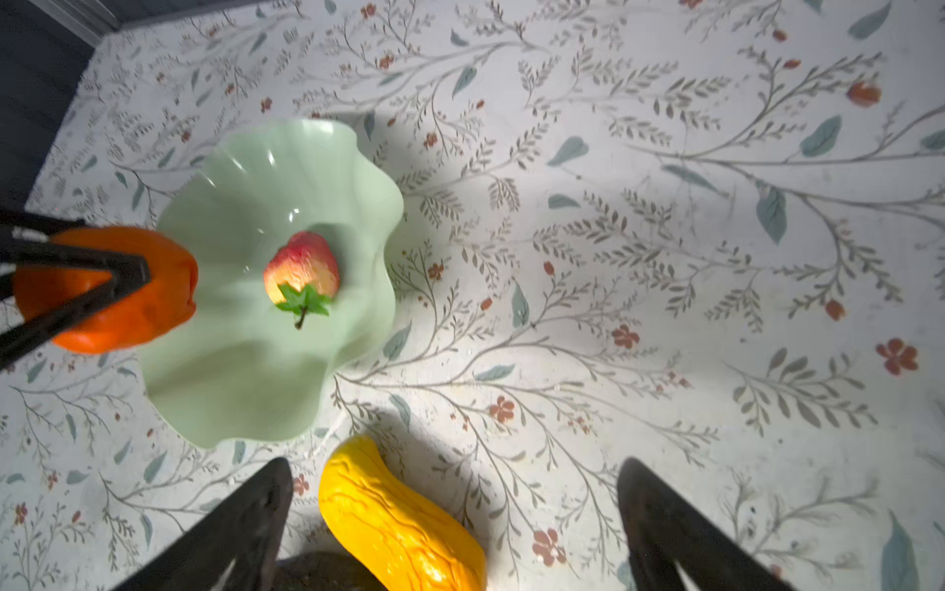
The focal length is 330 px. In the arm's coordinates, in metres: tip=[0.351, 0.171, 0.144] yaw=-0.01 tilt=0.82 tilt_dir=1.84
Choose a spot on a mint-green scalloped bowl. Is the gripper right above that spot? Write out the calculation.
Mint-green scalloped bowl: pixel (237, 372)
Going straight down, the gripper lands at: (512, 435)
Gap right in the picture ≈ -0.207 m
Gap up in the picture ≈ 0.041 m
Picture right, in the arm's axes = (cos(yaw), sin(yaw)) = (cos(-0.01), sin(-0.01)) = (1.000, -0.010)
Picture up, in the arm's axes = (-sin(yaw), cos(yaw)) = (0.010, 1.000)
Move = gap right × picture right + gap up × picture up = -0.207 × (1.000, -0.010) + 0.041 × (0.010, 1.000) = (-0.207, 0.043) m
Goal = tip + move = (0.351, 0.171) + (-0.207, 0.043) = (0.144, 0.214) m
Length of the move = √((-0.207)² + 0.043²) = 0.211 m
Lined up (within 0.02 m)? 0.211 ≥ 0.02, so no
